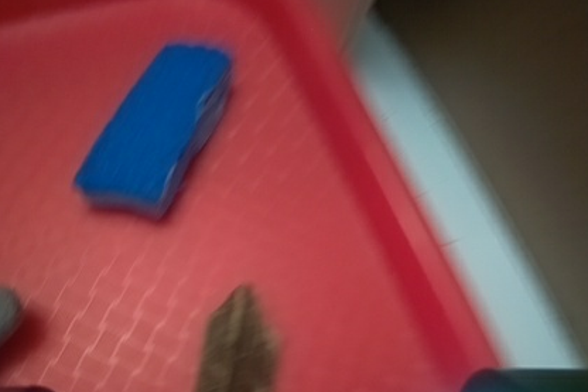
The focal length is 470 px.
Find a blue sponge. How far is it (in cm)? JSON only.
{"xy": [166, 119], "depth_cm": 16.2}
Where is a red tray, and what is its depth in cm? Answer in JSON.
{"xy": [294, 207], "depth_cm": 17.6}
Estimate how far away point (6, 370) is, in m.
0.14
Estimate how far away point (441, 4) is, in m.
0.18
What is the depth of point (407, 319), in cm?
16.6
